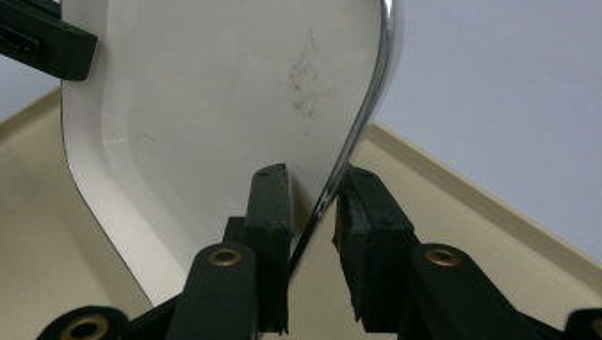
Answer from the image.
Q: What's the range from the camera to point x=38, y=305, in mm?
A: 205 millimetres.
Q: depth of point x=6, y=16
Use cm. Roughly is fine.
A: 16 centimetres.
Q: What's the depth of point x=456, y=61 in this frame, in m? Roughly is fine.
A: 0.29 metres.
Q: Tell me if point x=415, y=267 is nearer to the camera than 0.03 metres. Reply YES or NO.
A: NO.
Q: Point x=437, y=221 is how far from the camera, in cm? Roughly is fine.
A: 22 centimetres.
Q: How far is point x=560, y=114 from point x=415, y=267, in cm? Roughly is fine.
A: 24 centimetres.
